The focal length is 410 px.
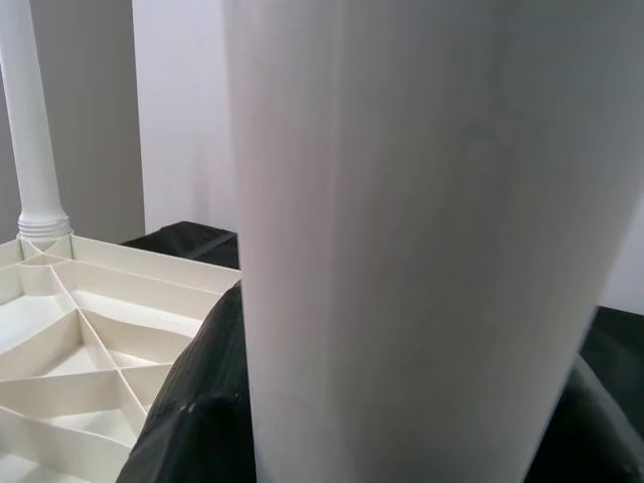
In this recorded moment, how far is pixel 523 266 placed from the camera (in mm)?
50

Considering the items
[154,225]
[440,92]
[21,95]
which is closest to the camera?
[440,92]

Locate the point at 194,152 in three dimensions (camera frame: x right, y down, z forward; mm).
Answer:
(-215, -140, 684)

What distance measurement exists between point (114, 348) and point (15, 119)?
0.230m

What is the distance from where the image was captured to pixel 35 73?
36.3cm

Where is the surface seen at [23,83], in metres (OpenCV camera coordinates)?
(-0.262, -0.134, 0.356)

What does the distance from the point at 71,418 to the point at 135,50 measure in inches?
25.00

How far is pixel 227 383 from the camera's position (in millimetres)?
62

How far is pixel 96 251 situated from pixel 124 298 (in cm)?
6.5

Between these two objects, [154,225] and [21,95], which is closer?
[21,95]

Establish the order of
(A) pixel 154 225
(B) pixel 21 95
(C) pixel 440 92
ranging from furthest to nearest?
(A) pixel 154 225
(B) pixel 21 95
(C) pixel 440 92

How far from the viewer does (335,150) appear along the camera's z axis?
0.158ft

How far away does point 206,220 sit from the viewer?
0.705 meters

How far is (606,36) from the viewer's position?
0.042 meters

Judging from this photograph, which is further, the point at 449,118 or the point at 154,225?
the point at 154,225

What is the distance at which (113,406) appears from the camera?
250 millimetres

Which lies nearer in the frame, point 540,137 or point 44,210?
point 540,137

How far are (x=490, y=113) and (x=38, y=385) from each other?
0.950 feet

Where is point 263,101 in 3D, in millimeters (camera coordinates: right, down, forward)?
(-8, -17, 52)

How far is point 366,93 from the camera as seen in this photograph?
0.045 metres

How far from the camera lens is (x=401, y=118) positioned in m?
0.045

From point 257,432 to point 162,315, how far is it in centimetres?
31.8

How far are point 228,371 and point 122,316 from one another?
1.064 feet
